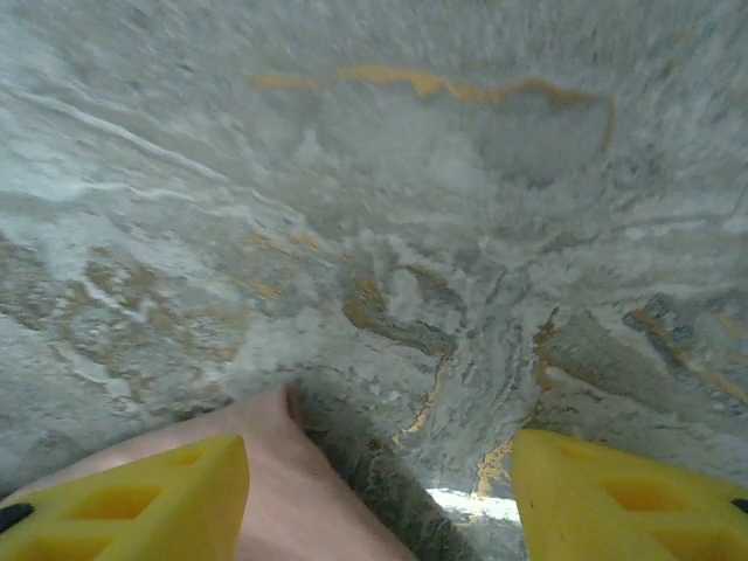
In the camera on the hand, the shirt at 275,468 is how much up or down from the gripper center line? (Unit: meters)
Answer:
0.012 metres down.
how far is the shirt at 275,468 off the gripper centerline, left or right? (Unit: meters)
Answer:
0.024 metres to the left.
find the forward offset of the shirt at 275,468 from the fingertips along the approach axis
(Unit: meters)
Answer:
0.008 metres.
